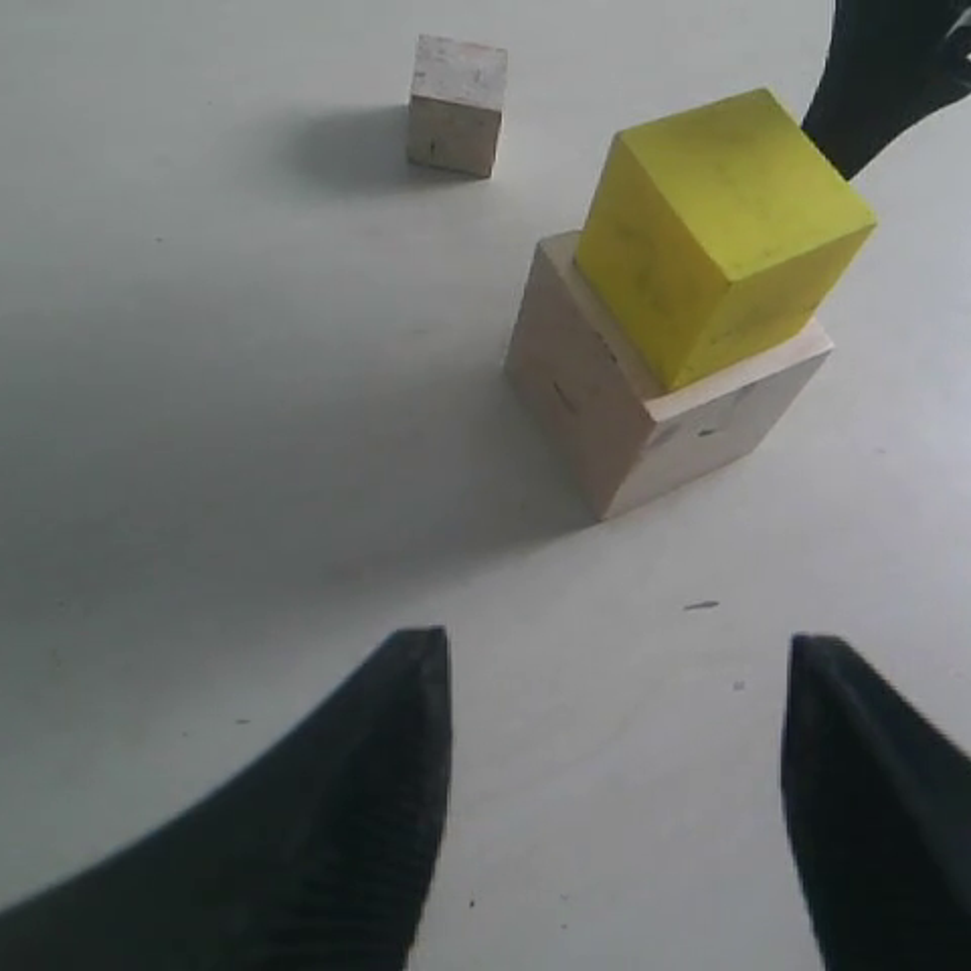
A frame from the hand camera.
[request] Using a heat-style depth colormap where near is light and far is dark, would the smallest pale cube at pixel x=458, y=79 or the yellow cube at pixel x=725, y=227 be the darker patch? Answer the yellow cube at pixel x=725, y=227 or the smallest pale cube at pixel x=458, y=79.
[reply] the smallest pale cube
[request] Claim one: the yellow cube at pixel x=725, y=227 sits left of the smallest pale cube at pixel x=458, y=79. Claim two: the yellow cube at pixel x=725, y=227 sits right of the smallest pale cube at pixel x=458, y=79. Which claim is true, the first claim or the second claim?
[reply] the second claim
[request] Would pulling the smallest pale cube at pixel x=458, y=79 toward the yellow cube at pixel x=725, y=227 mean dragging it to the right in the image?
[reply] yes
